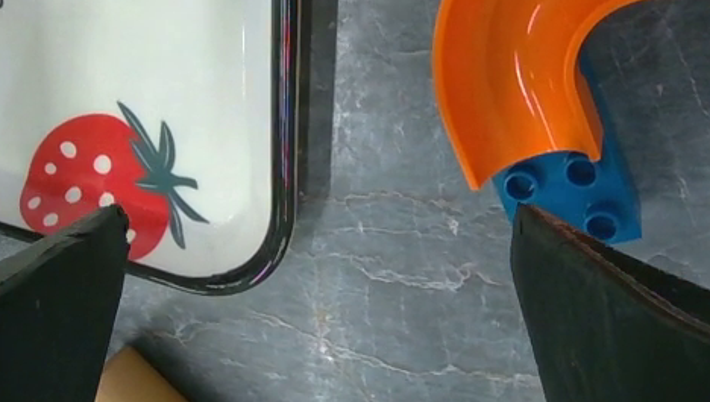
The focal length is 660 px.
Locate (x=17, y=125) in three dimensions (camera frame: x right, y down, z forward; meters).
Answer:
(-0.137, -0.031, 0.257)

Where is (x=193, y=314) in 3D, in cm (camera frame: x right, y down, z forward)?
(-6.8, 4.7, 27.7)

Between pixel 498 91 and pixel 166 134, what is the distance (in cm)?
12.8

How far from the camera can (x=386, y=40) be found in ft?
0.634

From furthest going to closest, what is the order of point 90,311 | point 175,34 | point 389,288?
point 389,288 → point 175,34 → point 90,311

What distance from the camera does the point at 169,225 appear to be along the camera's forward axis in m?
0.251

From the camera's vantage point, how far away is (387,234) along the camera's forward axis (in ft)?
0.739

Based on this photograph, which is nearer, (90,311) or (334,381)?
(90,311)

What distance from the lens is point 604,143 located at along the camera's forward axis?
6.69 inches

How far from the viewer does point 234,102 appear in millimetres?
217

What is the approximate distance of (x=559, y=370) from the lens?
12.4 cm

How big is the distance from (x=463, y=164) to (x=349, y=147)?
61 millimetres

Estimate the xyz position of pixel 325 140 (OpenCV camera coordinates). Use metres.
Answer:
(-0.010, -0.020, 0.216)

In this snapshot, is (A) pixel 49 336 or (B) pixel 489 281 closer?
(A) pixel 49 336

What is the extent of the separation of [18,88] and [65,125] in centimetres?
2.5

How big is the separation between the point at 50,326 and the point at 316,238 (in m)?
0.134

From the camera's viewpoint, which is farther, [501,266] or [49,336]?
[501,266]

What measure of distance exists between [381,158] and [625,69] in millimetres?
77

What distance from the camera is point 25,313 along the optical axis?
9.9 centimetres

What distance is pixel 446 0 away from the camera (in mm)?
144

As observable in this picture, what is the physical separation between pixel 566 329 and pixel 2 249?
274 millimetres

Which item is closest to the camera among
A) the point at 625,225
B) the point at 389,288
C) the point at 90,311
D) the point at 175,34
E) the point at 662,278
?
the point at 662,278

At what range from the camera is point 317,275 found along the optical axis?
244 mm
